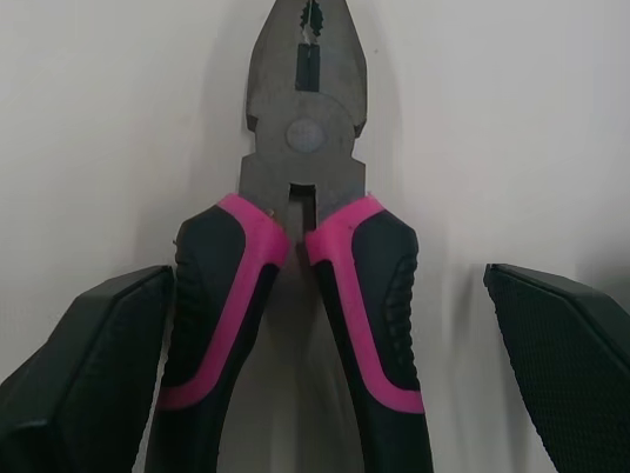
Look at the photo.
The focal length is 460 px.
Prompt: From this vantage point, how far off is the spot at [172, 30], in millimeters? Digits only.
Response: 110

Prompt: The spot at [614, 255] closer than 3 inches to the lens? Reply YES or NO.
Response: NO

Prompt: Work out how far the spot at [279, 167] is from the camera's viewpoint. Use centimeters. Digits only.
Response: 9.4

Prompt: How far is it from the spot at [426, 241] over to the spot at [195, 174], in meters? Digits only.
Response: 0.054

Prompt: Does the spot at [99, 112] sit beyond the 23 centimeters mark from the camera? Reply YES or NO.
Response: NO

